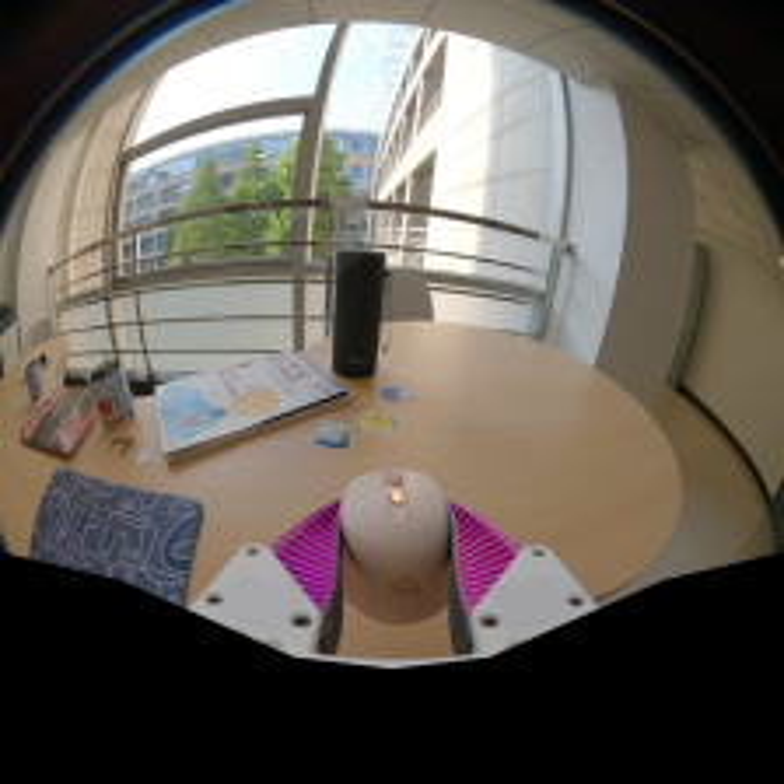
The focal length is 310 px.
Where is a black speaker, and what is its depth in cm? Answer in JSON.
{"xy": [362, 274], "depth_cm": 44.8}
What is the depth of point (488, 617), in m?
0.06
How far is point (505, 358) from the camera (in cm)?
69.7
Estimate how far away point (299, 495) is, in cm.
29.6
